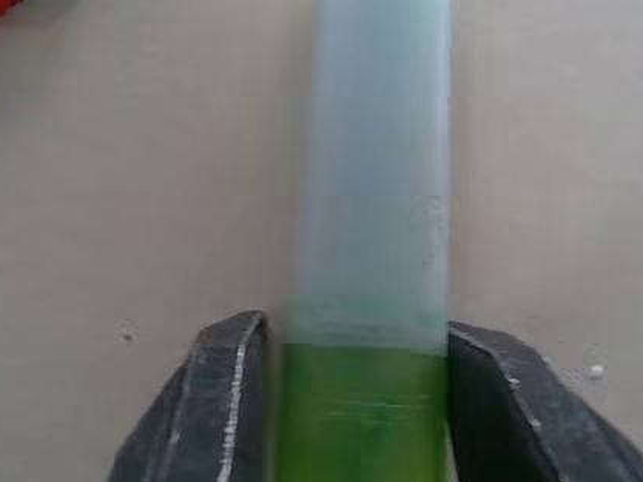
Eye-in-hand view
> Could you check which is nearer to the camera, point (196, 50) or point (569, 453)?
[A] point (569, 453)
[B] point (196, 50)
[A] point (569, 453)
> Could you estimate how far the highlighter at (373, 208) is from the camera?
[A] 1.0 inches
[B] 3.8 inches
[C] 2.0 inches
[B] 3.8 inches
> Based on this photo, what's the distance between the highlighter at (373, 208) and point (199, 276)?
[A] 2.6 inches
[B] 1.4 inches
[B] 1.4 inches
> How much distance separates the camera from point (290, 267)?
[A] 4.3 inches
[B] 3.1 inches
[A] 4.3 inches
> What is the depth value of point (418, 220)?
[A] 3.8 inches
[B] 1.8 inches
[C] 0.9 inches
[A] 3.8 inches
